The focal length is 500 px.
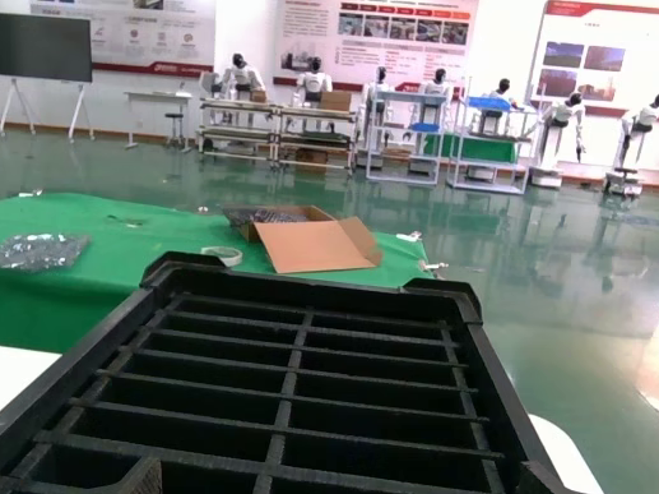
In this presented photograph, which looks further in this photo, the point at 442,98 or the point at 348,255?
the point at 442,98

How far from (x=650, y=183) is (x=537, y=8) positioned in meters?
2.571

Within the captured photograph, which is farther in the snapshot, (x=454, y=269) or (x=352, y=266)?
(x=454, y=269)

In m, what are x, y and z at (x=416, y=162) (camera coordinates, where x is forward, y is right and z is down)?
(5.993, 1.020, -0.994)

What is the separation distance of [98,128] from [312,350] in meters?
6.988

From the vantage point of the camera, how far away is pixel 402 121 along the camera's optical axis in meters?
6.078

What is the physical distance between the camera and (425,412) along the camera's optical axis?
1.201 feet

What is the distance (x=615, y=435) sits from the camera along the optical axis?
6.341 feet

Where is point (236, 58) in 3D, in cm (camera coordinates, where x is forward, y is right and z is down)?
(597.9, -111.8, -225.9)

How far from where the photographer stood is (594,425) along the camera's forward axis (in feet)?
6.523

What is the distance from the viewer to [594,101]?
6094 mm

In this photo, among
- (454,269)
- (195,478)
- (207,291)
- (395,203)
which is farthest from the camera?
(395,203)

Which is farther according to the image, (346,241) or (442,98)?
(442,98)

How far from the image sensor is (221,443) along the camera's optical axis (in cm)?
33.1

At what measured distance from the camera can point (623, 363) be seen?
2477mm

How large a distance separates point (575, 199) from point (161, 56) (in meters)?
5.305

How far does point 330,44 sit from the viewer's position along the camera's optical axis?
20.197 ft

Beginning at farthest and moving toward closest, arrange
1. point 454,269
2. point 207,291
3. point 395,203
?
point 395,203
point 454,269
point 207,291

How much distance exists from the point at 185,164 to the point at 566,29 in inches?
183.77

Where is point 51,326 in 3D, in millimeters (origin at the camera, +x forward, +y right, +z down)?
(807, -464, 132)

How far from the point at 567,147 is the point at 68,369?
670.4 centimetres

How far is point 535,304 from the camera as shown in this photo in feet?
10.060

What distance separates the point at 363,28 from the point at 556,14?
2216mm
